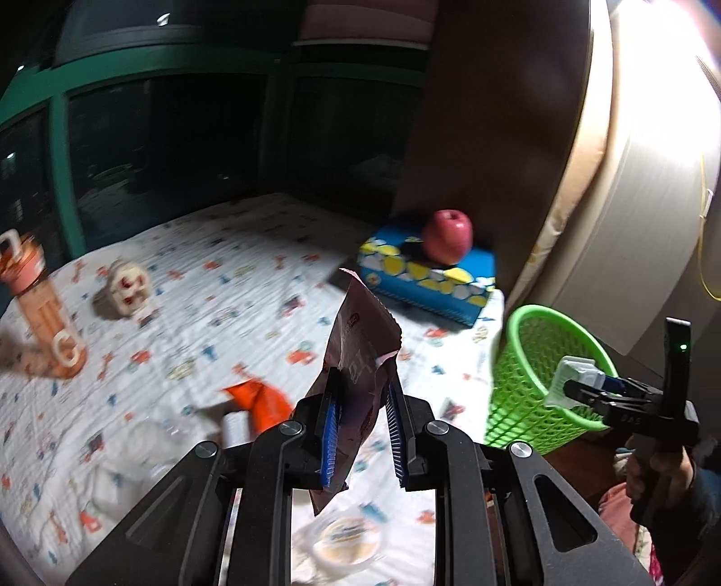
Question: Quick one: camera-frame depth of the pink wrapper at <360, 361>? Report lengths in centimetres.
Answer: about 10.0 centimetres

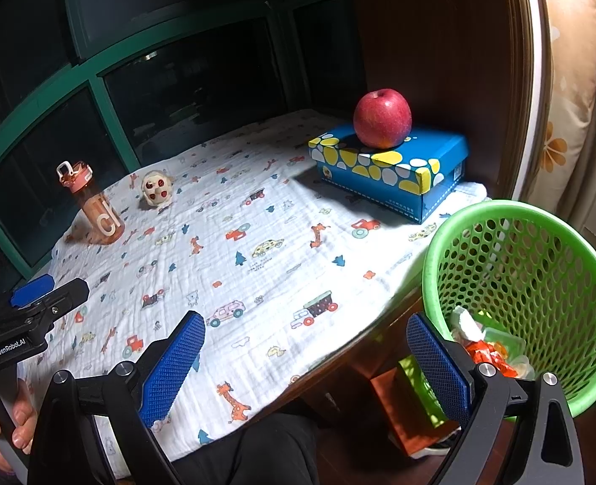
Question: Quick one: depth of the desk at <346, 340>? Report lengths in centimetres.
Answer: about 24.3 centimetres

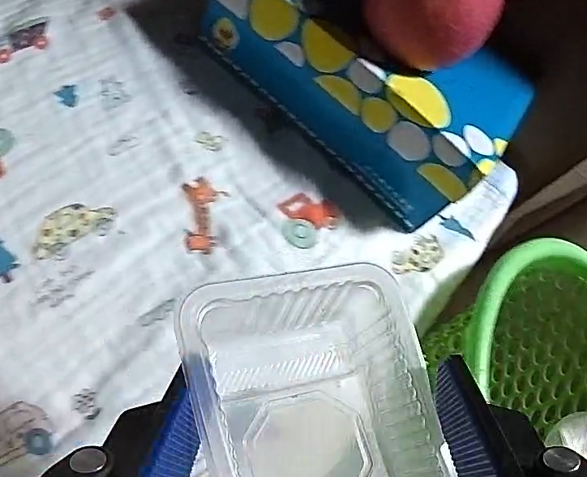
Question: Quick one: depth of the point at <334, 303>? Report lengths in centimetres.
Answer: about 14.2 centimetres

